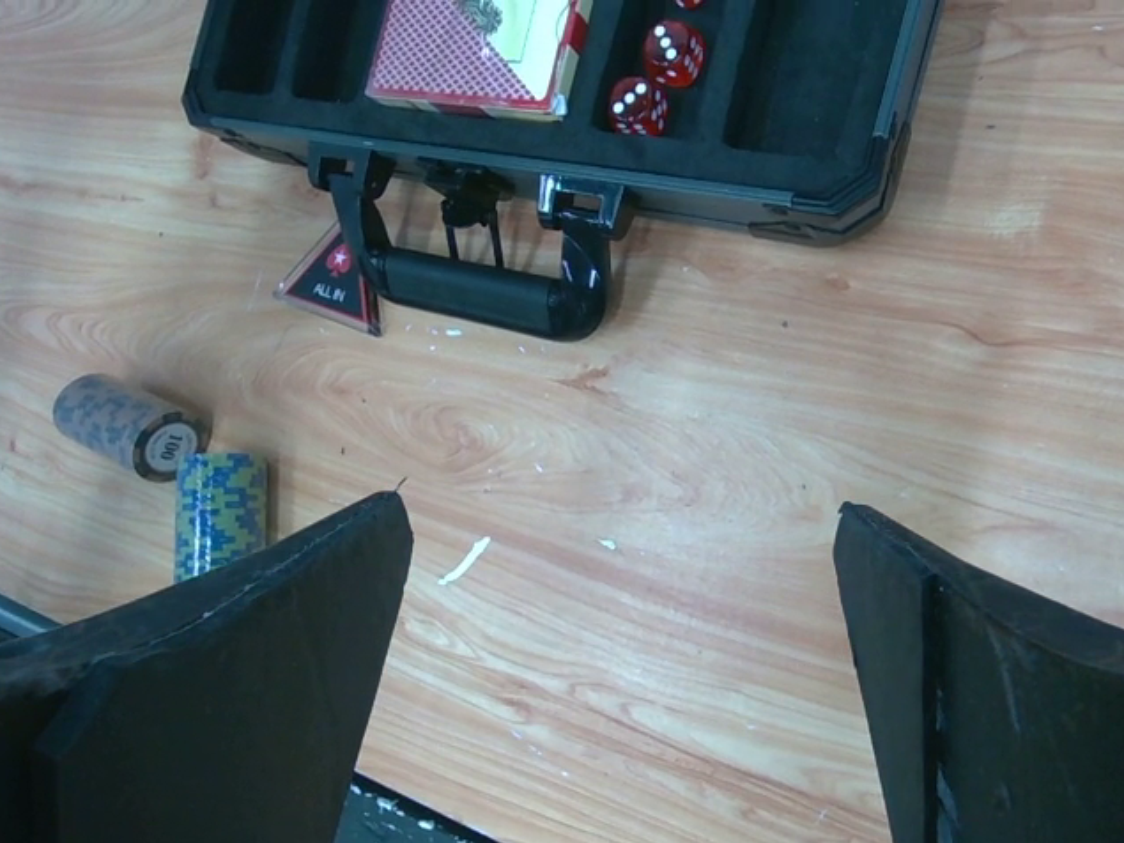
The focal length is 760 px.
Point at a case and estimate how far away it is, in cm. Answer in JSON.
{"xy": [774, 163], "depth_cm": 25.6}
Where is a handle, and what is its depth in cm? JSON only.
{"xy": [549, 309], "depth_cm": 31.4}
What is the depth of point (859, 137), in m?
0.248
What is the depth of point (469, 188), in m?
0.306
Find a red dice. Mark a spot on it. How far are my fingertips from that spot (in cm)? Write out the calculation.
Where the fingertips would meet: pixel (618, 512), depth ≈ 14.9 cm
Red dice: pixel (638, 98), depth ≈ 28.0 cm
Forward = object depth - fingertip depth = 28.0 - 14.9 = 13.1 cm
Right of the fingertips ≈ 0.2 cm
Down from the fingertips ≈ -13.7 cm
Total distance = sqrt(forward^2 + right^2 + down^2) = sqrt(13.1^2 + 0.2^2 + (-13.7)^2) = 19.0 cm
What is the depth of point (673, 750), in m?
0.302
